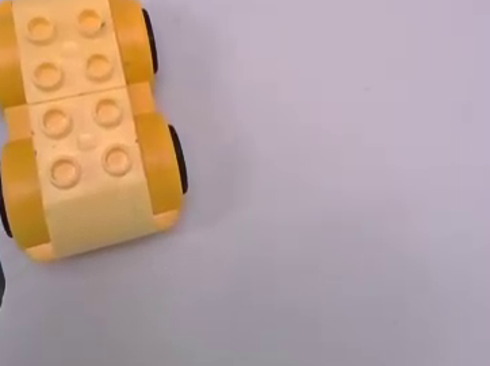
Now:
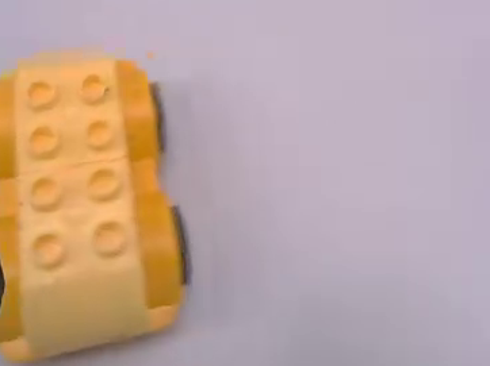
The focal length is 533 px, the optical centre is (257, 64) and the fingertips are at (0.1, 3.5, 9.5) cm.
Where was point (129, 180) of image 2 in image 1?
[129, 106]
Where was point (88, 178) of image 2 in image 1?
[93, 108]
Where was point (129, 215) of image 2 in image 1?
[132, 138]
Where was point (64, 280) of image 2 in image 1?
[80, 196]
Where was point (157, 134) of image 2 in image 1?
[151, 60]
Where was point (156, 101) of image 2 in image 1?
[148, 28]
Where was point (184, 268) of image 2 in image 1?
[182, 178]
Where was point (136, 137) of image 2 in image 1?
[130, 63]
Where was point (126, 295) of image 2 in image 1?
[134, 205]
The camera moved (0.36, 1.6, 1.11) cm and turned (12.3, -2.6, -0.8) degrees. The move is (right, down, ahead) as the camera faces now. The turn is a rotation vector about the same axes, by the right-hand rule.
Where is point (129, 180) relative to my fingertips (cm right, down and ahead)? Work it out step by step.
Same point in image 1: (129, 106)
Lens distortion: small
Corrected for the turn = (129, 106) rotated by (-12.3, 2.6, 0.8) degrees = (148, 222)
Shift in y = 222 - 180 = 42 px
Pixels from centre = 222 - 64 = 158 px
Depth = (focal length * move down - pixels from centre * move ahead) / shift = (533 * 1.6 - 158 * 1.11) / 42 = (852.8 - 175.38) / 42 = 677.42 / 42 = 16.1 cm
Right of the camera = (x - centre x) * depth / focal length = (129 - 257) * 16.1 / 533 = -3.9 cm
Down from the camera = (y - centre y) * depth / focal length = (180 - 64) * 16.1 / 533 = 3.5 cm
From the fingertips = (right, down, depth) - fingertips = (-3.9, 3.5, 16.1) - (0.1, 3.5, 9.5) = (-4.0, 0.0, 6.6) cm
Between the fingers? no
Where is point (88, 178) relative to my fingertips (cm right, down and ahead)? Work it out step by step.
Same point in image 1: (93, 108)
Lens distortion: small
Corrected for the turn = (93, 108) rotated by (-12.3, 2.6, 0.8) degrees = (112, 224)
Shift in y = 224 - 178 = 46 px
Pixels from centre = 224 - 64 = 160 px
Depth = (focal length * move down - pixels from centre * move ahead) / shift = (533 * 1.6 - 160 * 1.11) / 46 = (852.8 - 177.6) / 46 = 675.2 / 46 = 14.7 cm
Right of the camera = (x - centre x) * depth / focal length = (88 - 257) * 14.7 / 533 = -4.7 cm
Down from the camera = (y - centre y) * depth / focal length = (178 - 64) * 14.7 / 533 = 3.1 cm
From the fingertips = (right, down, depth) - fingertips = (-4.7, 3.1, 14.7) - (0.1, 3.5, 9.5) = (-4.8, -0.4, 5.2) cm
Between the fingers? no
